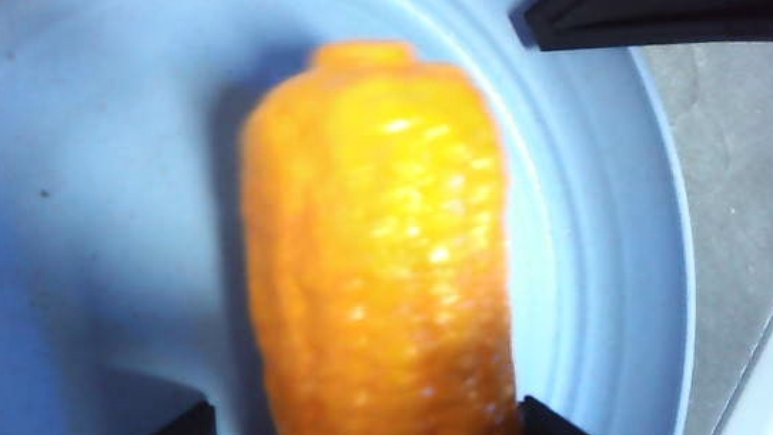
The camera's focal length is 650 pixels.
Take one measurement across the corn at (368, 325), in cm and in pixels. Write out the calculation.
Real size ≈ 4.6 cm
Edges: (254, 331), (509, 318)
Size in the image = √((509 - 254)² + (331 - 318)²) = 255 px
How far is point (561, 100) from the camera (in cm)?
17.7
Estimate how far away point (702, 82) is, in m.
0.34
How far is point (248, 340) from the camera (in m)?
0.14
